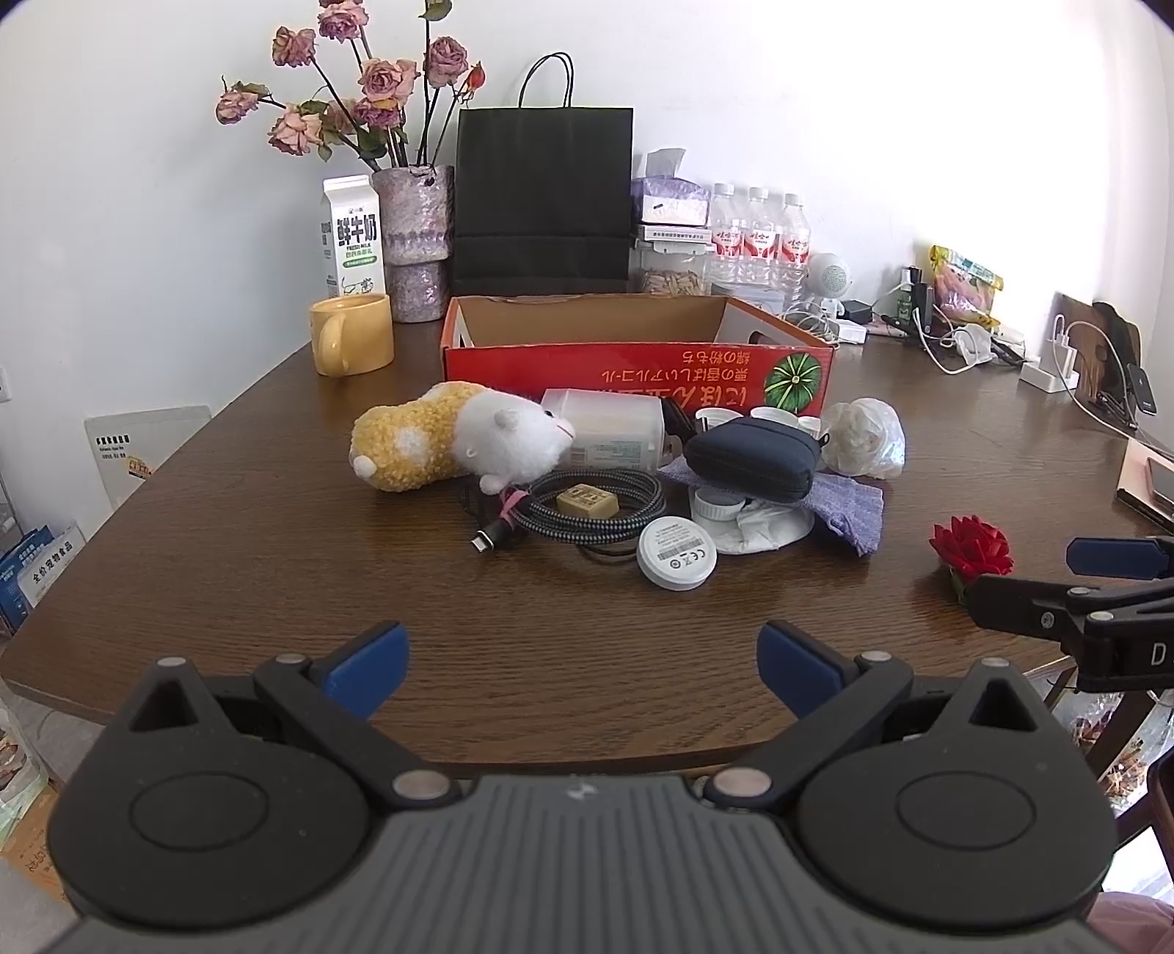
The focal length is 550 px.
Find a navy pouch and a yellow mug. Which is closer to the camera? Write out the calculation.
Navy pouch: pixel (752, 455), depth ≈ 27.3 cm
Yellow mug: pixel (352, 326), depth ≈ 52.4 cm
Comparison: 27.3 < 52.4
Closer: navy pouch
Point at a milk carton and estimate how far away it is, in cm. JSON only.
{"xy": [352, 233], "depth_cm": 64.1}
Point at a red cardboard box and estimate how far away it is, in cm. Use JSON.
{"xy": [690, 349], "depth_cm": 40.6}
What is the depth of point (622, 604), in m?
0.259
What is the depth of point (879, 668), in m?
0.084
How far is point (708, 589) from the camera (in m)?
0.268
